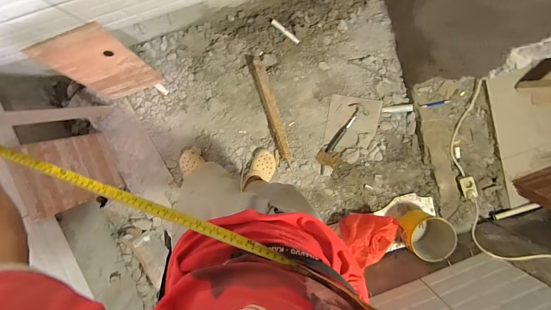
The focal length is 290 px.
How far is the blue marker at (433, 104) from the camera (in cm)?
133.4
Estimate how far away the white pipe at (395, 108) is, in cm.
135.9
